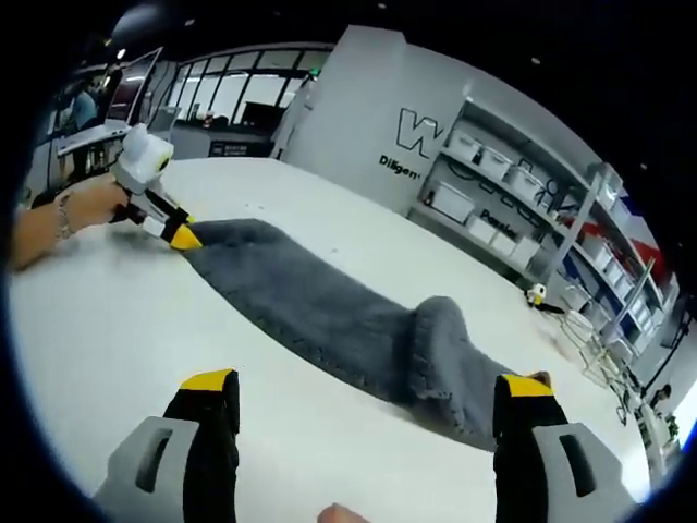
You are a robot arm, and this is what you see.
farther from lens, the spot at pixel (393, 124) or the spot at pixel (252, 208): the spot at pixel (393, 124)
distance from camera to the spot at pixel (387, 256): 0.52 m
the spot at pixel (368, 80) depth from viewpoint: 2.02 m
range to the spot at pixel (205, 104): 3.17 m
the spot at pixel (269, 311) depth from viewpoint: 0.24 m
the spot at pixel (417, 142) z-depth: 2.23 m
